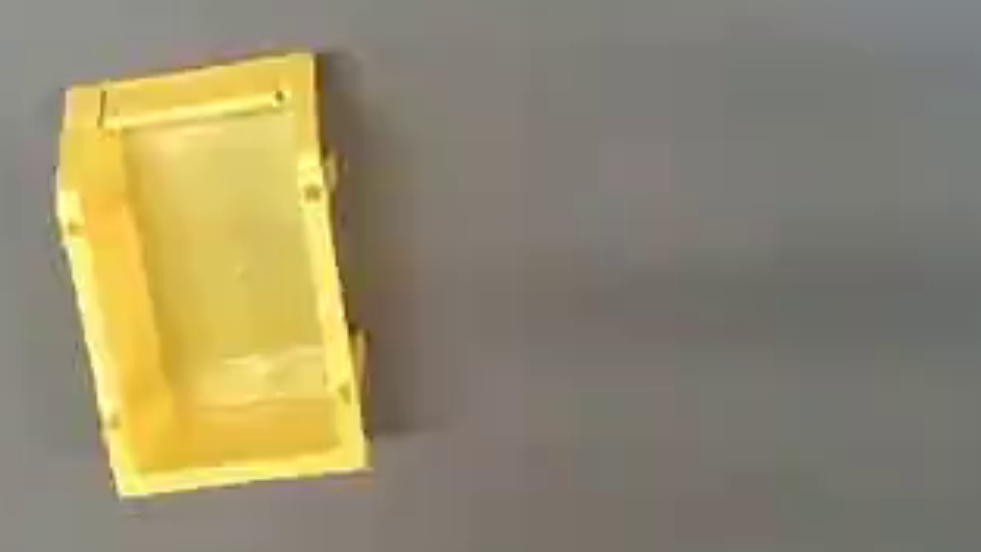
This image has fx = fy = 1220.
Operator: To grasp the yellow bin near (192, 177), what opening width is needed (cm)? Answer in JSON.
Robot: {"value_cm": 10.8}
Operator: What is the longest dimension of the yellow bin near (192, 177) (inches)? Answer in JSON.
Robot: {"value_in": 7.2}
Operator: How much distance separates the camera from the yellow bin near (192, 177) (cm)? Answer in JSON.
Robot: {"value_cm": 57.4}
